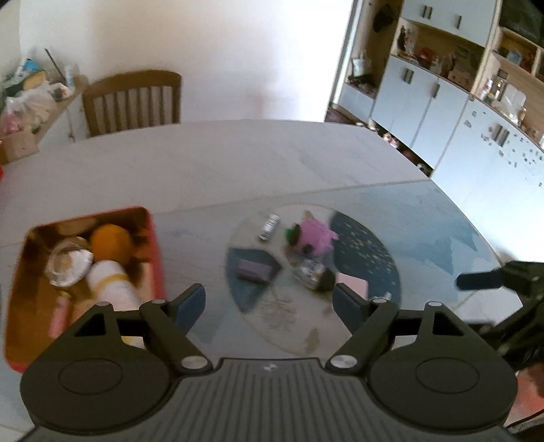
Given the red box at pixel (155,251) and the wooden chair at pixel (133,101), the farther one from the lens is the wooden chair.
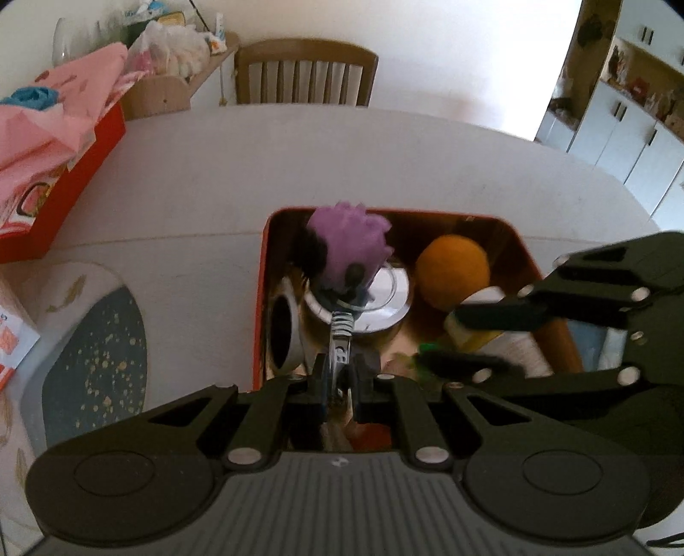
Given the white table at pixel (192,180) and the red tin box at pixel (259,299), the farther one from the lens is the white table.
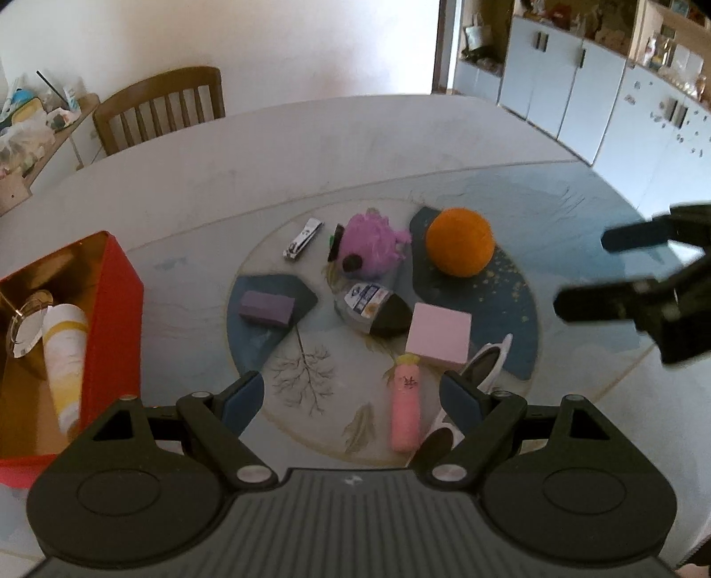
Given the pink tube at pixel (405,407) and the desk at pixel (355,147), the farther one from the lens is the desk.
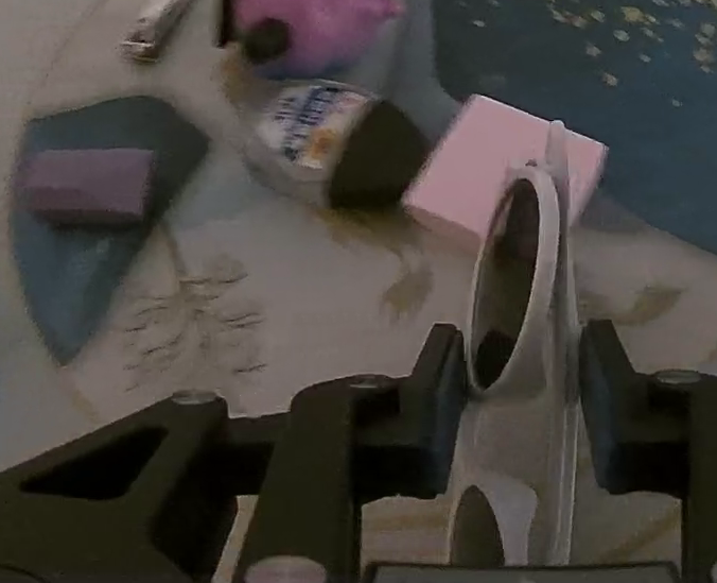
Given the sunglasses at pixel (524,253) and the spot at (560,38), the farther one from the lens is the spot at (560,38).
